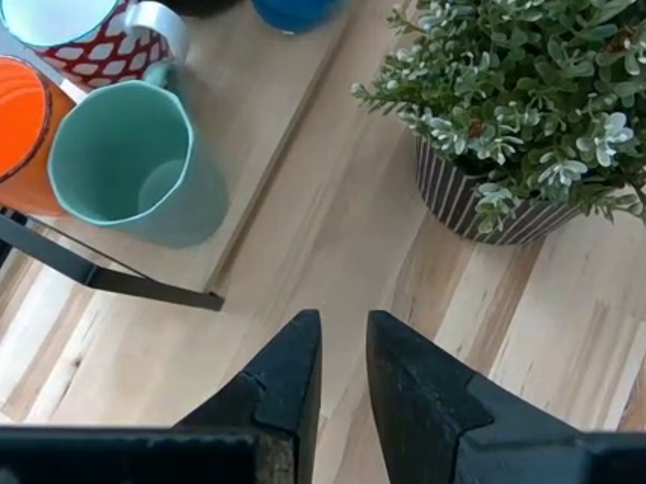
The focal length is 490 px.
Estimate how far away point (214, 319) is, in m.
0.393
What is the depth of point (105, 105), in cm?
29.3
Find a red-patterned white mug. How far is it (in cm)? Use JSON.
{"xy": [80, 17], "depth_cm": 29.2}
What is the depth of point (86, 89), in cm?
33.9
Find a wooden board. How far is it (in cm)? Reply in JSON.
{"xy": [619, 318], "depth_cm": 34.6}
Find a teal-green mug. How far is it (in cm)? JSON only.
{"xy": [135, 176], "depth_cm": 35.2}
